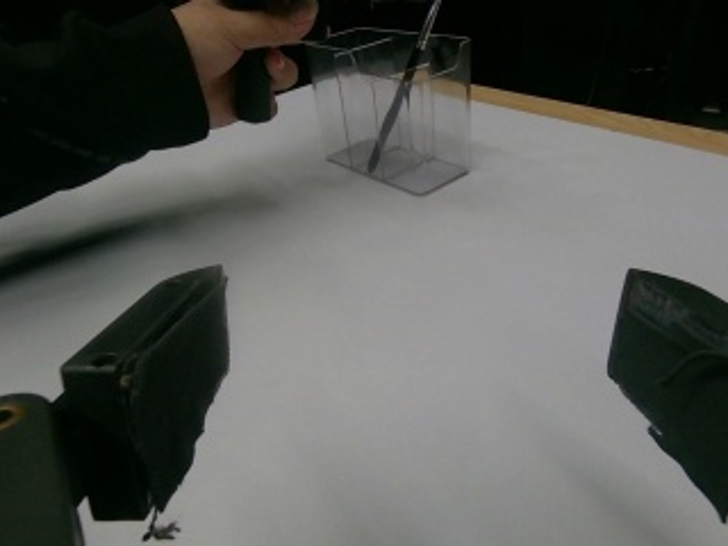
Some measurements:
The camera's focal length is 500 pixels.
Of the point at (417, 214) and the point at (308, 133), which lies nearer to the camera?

The point at (417, 214).

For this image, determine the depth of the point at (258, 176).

~44.2 centimeters.

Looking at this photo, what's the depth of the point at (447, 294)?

~27.9 centimeters.

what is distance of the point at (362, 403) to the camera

~22.5 centimeters.

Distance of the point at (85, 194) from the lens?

~46.1 centimeters.

